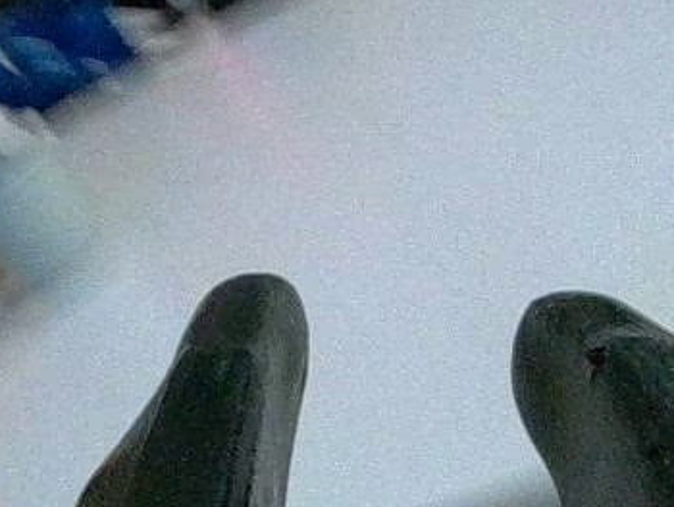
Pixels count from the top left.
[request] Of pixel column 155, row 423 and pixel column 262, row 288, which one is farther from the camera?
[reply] Pixel column 262, row 288.
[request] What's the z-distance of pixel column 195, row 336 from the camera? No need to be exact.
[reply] 8 cm.
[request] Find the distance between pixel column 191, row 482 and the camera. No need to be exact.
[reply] 6 cm.
